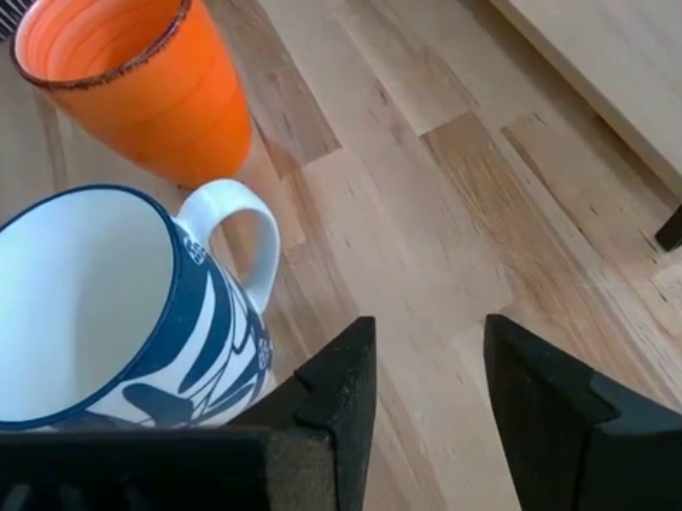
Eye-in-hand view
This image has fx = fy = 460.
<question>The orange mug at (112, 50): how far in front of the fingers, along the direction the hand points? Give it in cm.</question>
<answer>17.9 centimetres</answer>
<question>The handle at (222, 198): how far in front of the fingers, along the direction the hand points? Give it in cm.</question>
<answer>6.9 centimetres</answer>
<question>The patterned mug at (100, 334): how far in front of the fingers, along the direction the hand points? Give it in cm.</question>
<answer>5.7 centimetres</answer>
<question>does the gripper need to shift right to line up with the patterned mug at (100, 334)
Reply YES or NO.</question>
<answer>NO</answer>
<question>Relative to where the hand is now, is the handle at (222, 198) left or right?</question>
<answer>left</answer>
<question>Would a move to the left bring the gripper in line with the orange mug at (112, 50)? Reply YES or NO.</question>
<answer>YES</answer>
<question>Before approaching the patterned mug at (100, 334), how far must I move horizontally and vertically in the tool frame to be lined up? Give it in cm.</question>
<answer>12.2 centimetres to the left / 3.3 centimetres down</answer>
